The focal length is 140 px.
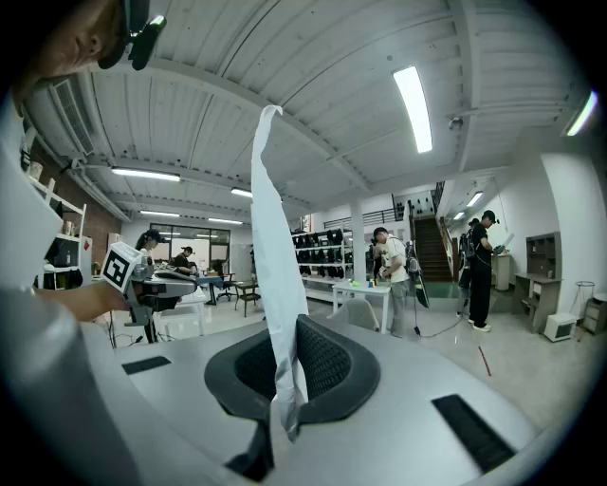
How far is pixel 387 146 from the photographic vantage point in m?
1.807

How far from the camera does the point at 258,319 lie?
101.62 inches

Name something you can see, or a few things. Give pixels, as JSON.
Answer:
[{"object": "paper", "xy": [269, 238]}]

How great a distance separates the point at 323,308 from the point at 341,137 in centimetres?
325.6

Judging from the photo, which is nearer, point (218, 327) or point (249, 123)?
point (249, 123)

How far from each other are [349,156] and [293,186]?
59.39 inches

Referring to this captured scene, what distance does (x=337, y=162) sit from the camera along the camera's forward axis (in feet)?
6.809

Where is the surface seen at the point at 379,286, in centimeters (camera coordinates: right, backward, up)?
(107.6, -181.7, -58.4)

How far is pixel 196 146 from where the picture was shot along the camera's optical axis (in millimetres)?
1658

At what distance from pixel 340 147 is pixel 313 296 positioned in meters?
3.374

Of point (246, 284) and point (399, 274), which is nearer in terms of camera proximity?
point (399, 274)

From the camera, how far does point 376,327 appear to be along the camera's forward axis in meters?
0.988

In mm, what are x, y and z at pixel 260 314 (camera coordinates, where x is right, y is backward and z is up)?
(-885, -2783, -1481)

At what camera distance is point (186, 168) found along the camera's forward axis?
208.1 cm

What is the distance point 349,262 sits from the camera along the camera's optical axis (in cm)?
329.9

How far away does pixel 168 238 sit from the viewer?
425.5cm

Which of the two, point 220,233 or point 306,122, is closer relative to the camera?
point 306,122

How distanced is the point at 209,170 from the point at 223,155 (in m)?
0.588
